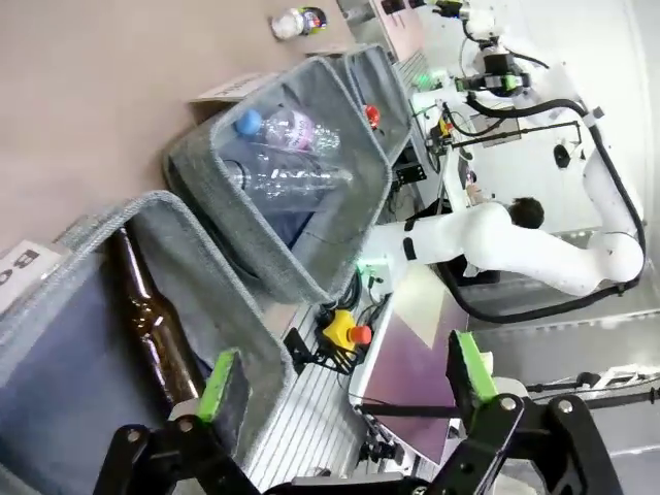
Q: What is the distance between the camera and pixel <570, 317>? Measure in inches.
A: approx. 108.2 inches
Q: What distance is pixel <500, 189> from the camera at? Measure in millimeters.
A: approx. 3082 millimeters
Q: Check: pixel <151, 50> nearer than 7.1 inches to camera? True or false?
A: false
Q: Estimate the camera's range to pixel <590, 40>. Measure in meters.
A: approx. 2.026 meters
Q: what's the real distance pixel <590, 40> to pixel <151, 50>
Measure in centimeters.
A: approx. 310.8 centimeters
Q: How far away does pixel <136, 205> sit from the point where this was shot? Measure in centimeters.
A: approx. 24.5 centimeters
